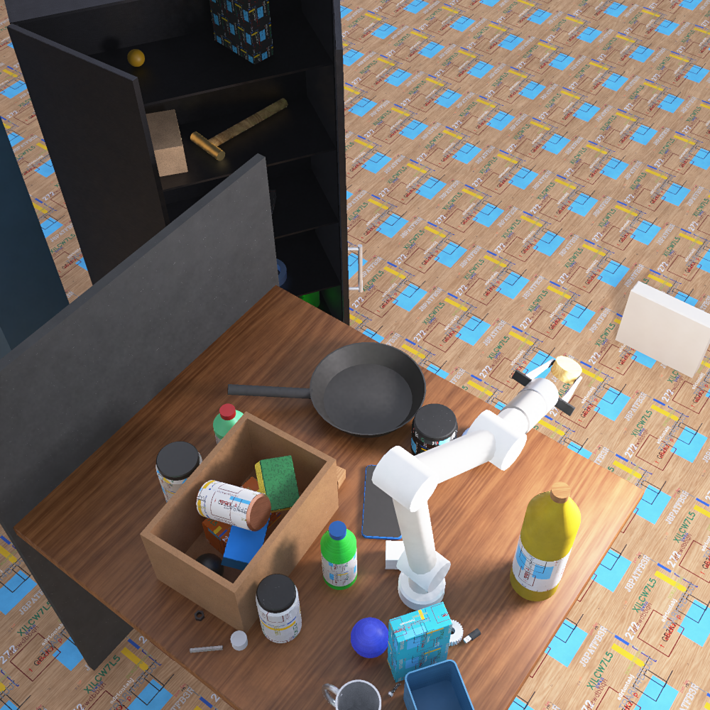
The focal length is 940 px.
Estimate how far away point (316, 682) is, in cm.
159.7
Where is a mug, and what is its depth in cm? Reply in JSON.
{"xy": [353, 696], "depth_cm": 153.0}
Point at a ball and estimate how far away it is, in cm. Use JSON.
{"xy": [369, 637], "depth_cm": 157.9}
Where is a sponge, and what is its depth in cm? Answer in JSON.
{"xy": [277, 482], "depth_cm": 166.4}
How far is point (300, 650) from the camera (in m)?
1.633
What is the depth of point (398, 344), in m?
2.994
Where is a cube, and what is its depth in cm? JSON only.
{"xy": [393, 553], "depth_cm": 170.4}
